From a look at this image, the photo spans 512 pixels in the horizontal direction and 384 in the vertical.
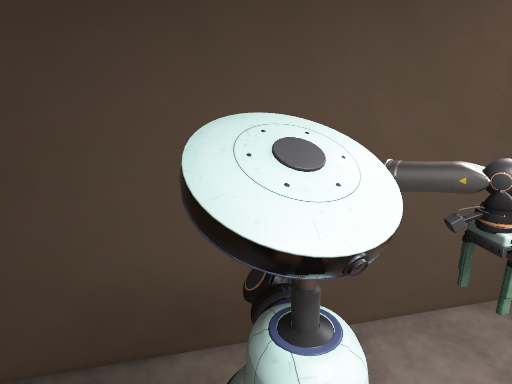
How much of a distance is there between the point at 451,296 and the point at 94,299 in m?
2.175

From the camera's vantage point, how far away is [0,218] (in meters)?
1.520

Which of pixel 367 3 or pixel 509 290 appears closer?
pixel 509 290

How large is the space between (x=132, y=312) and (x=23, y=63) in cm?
126.2

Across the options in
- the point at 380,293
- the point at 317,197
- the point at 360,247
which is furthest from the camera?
the point at 380,293

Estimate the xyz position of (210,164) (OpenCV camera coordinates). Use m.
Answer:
(-0.052, -0.031, 0.386)

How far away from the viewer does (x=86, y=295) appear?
1.709m

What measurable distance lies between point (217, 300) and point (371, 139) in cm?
120.4

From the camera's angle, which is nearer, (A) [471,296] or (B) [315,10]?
(B) [315,10]

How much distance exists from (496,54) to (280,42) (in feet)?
3.885

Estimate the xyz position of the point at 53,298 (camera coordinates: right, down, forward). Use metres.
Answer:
(-1.003, 0.527, 1.678)

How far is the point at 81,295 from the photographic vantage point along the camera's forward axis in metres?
1.704

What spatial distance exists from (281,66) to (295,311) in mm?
1354

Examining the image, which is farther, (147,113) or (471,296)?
(471,296)

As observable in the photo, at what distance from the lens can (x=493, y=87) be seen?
184.4cm

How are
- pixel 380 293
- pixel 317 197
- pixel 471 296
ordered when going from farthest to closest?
pixel 471 296
pixel 380 293
pixel 317 197

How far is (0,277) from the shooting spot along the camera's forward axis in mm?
1595

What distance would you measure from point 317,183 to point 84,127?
1398mm

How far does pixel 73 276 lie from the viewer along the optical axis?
1.667 m

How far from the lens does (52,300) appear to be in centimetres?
168.0

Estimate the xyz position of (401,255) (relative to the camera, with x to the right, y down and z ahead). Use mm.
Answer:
(879, 384, 2049)

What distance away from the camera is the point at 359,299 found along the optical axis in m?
2.081

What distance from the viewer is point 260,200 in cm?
35.3
